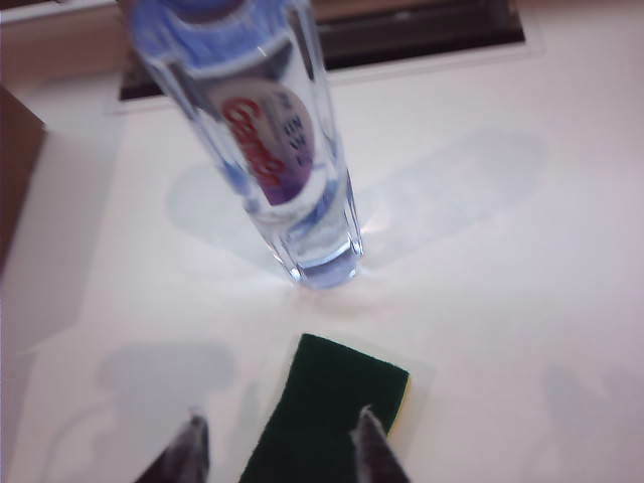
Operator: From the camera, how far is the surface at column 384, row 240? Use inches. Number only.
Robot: 13.1
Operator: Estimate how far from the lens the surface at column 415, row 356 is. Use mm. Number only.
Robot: 296
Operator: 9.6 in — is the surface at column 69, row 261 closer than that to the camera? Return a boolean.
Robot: false
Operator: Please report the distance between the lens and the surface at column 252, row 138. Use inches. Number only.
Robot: 6.7
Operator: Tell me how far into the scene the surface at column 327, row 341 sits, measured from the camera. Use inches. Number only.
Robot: 11.1
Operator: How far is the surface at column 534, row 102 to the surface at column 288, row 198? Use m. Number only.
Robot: 0.249
